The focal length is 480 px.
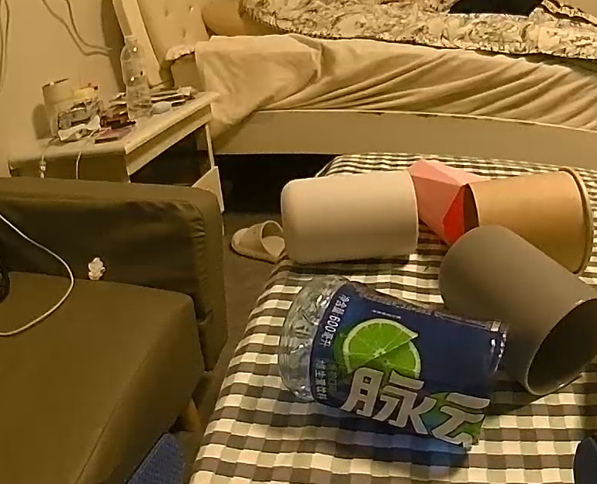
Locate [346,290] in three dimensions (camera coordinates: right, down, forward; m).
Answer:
(0.024, 0.024, 0.240)

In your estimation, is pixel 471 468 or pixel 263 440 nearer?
pixel 471 468

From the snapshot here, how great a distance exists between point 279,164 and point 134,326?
109.8cm

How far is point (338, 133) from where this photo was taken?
1.358m

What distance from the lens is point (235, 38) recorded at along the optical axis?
1443 mm

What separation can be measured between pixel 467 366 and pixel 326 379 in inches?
2.74

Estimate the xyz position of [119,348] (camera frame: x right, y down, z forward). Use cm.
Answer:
(-25.7, 14.3, 63.3)

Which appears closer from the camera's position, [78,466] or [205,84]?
[78,466]

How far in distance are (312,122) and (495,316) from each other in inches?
46.59

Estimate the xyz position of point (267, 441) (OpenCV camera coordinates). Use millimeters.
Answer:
(-19, 107, 243)

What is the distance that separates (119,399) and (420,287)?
16.45 inches

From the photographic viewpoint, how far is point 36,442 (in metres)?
0.490

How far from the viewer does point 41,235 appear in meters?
0.817

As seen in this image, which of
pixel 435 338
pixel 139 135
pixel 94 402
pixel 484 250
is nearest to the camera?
pixel 435 338

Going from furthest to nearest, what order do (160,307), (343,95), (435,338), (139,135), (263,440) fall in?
(343,95)
(139,135)
(160,307)
(263,440)
(435,338)

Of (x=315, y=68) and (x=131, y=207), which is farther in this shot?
(x=315, y=68)

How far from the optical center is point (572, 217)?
303mm

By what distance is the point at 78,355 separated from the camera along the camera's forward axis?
0.626 m

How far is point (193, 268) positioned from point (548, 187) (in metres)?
0.562

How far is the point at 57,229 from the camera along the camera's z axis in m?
0.802

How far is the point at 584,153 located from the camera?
1.182 metres

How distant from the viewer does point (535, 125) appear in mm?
1192

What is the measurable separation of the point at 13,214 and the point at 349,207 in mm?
753
